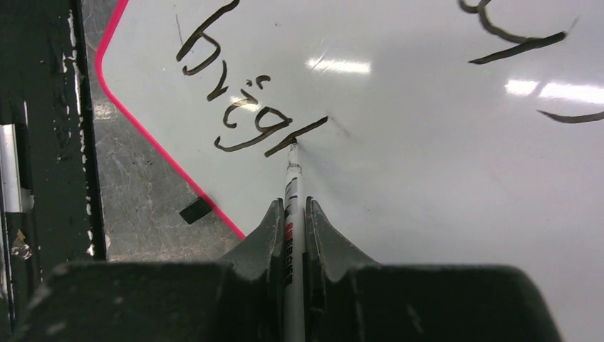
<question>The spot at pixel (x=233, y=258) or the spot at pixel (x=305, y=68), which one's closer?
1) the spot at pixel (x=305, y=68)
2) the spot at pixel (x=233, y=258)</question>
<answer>2</answer>
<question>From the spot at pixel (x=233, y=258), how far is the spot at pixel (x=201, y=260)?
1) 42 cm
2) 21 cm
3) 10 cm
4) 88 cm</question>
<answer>2</answer>
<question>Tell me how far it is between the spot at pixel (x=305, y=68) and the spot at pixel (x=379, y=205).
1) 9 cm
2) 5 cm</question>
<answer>1</answer>
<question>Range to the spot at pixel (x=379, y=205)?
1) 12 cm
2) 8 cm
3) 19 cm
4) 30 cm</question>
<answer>3</answer>
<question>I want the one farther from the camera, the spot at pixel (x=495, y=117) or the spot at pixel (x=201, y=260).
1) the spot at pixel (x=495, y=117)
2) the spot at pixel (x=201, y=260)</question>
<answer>2</answer>
